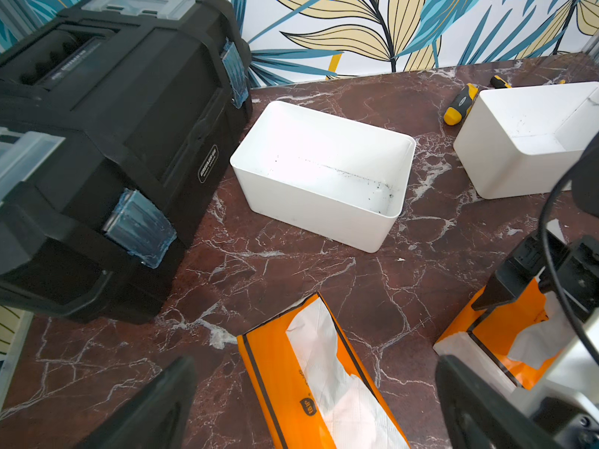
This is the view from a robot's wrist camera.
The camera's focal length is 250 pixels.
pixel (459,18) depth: 0.518 m
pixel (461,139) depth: 0.416 m
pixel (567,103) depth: 0.392 m
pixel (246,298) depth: 0.327 m
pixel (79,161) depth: 0.209 m
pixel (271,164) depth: 0.427 m
